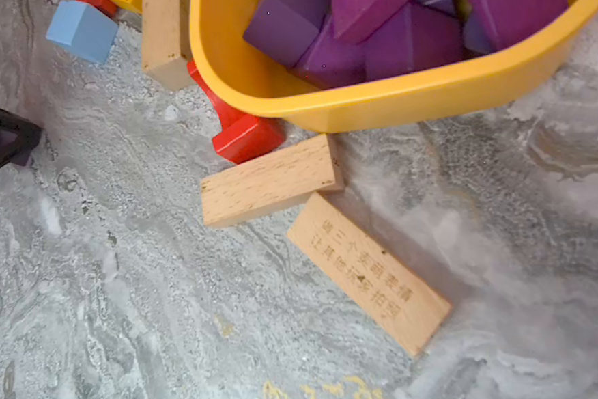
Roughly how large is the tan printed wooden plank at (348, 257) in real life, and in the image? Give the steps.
Real size ≈ 7.4 cm
Opposite edges: (299, 214), (434, 332)
Size in the image = √((434 - 299)² + (332 - 214)²) = 179 px
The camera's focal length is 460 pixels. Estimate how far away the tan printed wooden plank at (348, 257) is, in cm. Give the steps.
Depth = focal length · real size / size in the image = 460 · 7.4 / 179 = 19.0 cm
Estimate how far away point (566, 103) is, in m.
0.190
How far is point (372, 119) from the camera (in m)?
0.197
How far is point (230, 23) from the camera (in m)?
0.224
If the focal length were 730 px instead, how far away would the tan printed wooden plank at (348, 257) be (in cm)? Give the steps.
Depth = focal length · real size / size in the image = 730 · 7.4 / 179 = 30.2 cm
